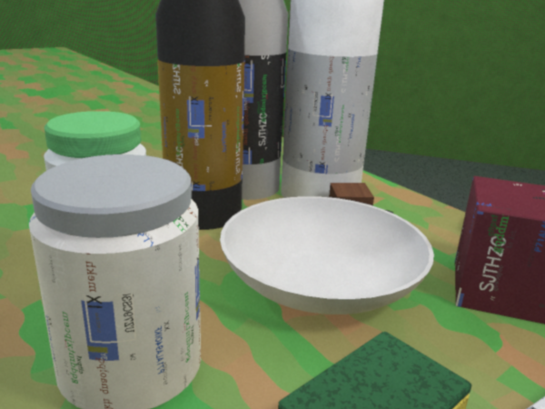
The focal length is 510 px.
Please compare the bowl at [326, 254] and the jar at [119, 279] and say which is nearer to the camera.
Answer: the jar
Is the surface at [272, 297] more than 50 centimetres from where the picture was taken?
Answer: no
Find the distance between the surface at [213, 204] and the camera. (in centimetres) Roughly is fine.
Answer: 47 centimetres
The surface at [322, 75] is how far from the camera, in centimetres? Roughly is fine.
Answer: 48 centimetres
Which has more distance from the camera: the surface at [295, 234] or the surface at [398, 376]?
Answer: the surface at [295, 234]
